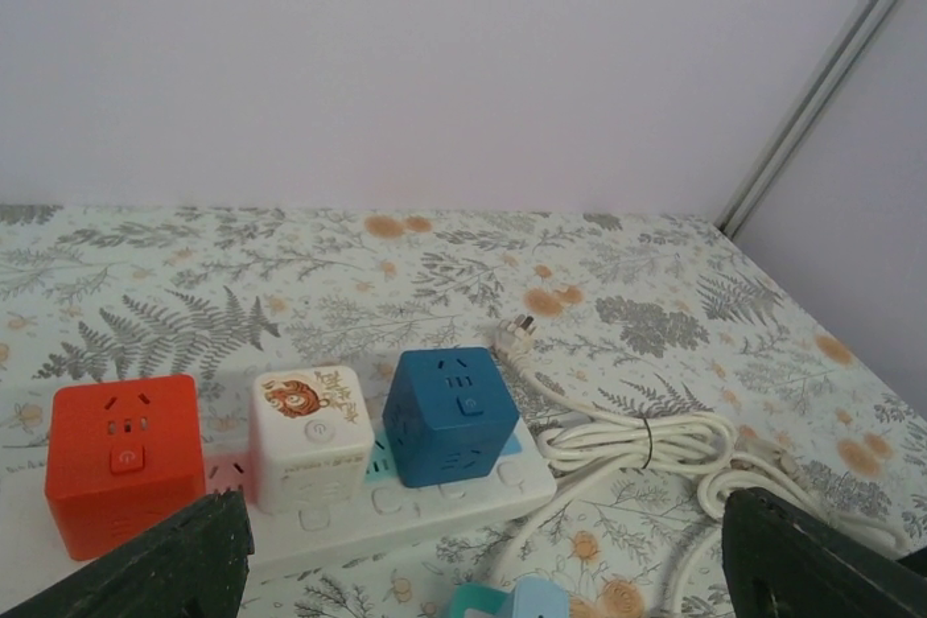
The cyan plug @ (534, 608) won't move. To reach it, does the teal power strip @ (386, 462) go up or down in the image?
down
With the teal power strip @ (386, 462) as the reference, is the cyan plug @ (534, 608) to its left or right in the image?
right
